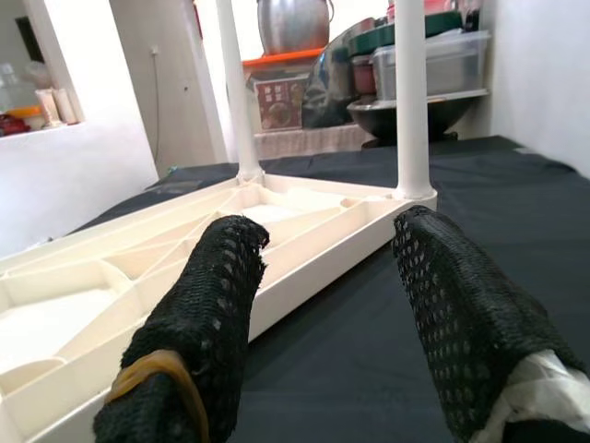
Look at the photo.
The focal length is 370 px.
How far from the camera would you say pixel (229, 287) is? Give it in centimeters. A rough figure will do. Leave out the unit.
7
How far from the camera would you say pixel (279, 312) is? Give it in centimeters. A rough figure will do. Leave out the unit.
27
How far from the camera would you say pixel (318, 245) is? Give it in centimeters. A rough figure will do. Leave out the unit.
33
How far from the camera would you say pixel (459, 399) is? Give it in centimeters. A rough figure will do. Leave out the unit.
7
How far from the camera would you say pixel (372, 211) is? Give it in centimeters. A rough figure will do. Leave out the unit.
39
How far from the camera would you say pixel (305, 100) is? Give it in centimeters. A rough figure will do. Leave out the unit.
119
